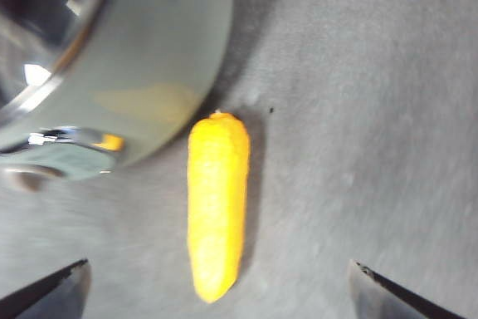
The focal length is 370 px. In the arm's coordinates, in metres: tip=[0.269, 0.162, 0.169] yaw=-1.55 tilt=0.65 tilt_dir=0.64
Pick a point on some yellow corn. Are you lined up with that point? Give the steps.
Yellow corn: at (219, 143)
Where the gripper would land if lowered vertically: (315, 270)
Gap right in the picture ≈ -0.058 m
Gap up in the picture ≈ 0.087 m
Picture right, in the arm's axes = (cos(yaw), sin(yaw)) = (cos(-1.55), sin(-1.55)) = (0.021, -1.000)
Picture up, in the arm's axes = (-sin(yaw), cos(yaw)) = (1.000, 0.021)
Move = gap right * picture right + gap up * picture up = -0.058 * (0.021, -1.000) + 0.087 * (1.000, 0.021) = (0.086, 0.060) m
Target = tip + move = (0.269, 0.162) + (0.086, 0.060) = (0.355, 0.222) m
Length of the move = sqrt(0.086^2 + 0.060^2) = 0.105 m
Lined up (within 0.02 m)? 0.105 >= 0.02, so no
